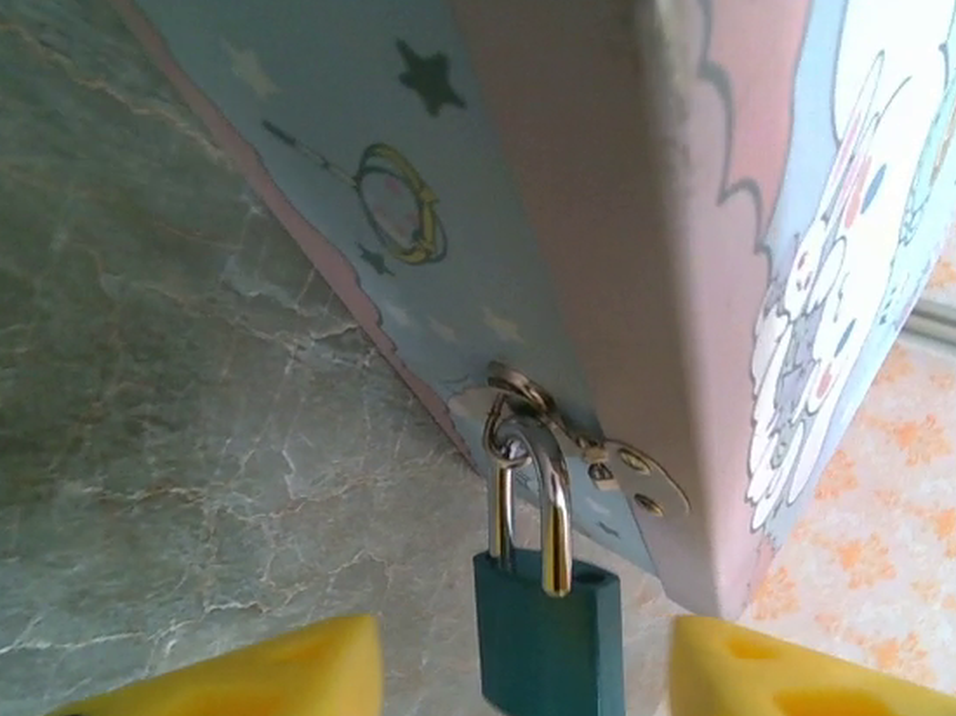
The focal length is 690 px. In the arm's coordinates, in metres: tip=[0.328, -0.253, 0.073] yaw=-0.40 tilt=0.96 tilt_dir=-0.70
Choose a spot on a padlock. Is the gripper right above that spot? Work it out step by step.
Padlock: pixel (550, 645)
Going straight down, the gripper lands at: (252, 467)
Offset right in the picture ≈ 0.005 m
Offset up in the picture ≈ -0.005 m
Picture right, in the arm's axes = (cos(yaw), sin(yaw)) = (cos(-0.40), sin(-0.40)) = (0.921, -0.389)
Picture up, in the arm's axes = (-sin(yaw), cos(yaw)) = (0.389, 0.921)
Move = offset right × picture right + offset up × picture up = 0.005 × (0.921, -0.389) + (-0.005) × (0.389, 0.921) = (0.003, -0.007) m
Target = tip + move = (0.328, -0.253) + (0.003, -0.007) = (0.331, -0.260) m
Distance to move = √(0.003² + (-0.007)²) = 0.008 m
Lined up (within 0.02 m)? 0.008 < 0.02, so yes
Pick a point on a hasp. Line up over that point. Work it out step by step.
Hasp: pixel (628, 475)
Going straight down, the gripper lands at: (252, 467)
Offset right in the picture ≈ 0.025 m
Offset up in the picture ≈ 0.014 m
Picture right, in the arm's axes = (cos(yaw), sin(yaw)) = (cos(-0.40), sin(-0.40)) = (0.921, -0.389)
Picture up, in the arm's axes = (-sin(yaw), cos(yaw)) = (0.389, 0.921)
Move = offset right × picture right + offset up × picture up = 0.025 × (0.921, -0.389) + 0.014 × (0.389, 0.921) = (0.028, 0.003) m
Target = tip + move = (0.328, -0.253) + (0.028, 0.003) = (0.356, -0.250) m
Distance to move = √(0.028² + 0.003²) = 0.028 m
Lined up to begin with (within 0.02 m)? 0.028 ≥ 0.02, so no
